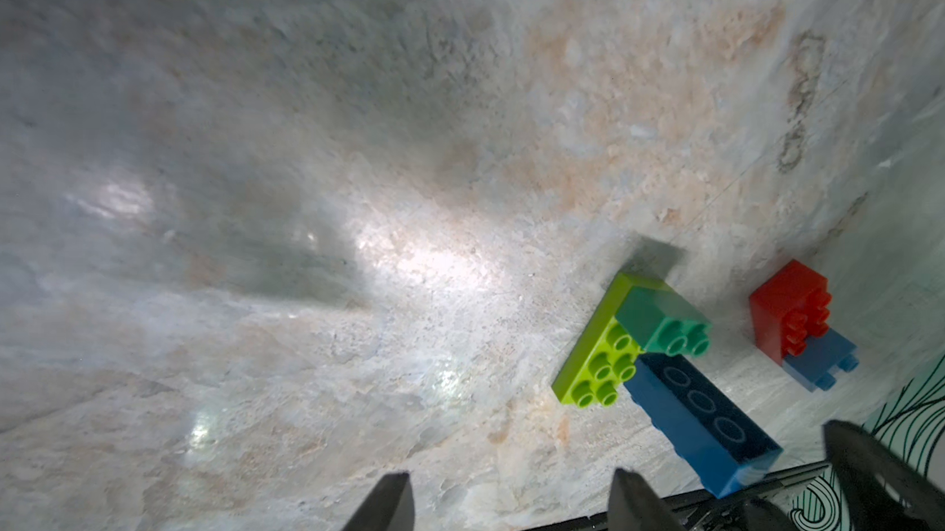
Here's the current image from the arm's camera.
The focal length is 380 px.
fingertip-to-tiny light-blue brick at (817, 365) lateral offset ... 17.7 cm right
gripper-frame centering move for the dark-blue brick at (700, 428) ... 7.9 cm right, 3.6 cm down
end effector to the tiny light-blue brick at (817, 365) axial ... 10.9 cm
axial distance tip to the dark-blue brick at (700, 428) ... 5.1 cm
